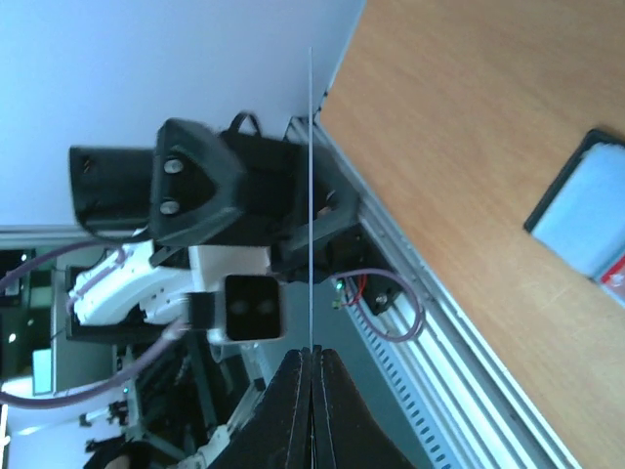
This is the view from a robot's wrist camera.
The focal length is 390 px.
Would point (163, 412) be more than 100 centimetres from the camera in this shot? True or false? True
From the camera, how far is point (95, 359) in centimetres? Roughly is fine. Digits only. 91
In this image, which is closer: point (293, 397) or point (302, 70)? point (293, 397)
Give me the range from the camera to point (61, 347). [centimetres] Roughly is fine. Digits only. 83
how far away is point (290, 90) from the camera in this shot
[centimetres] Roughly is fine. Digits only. 70
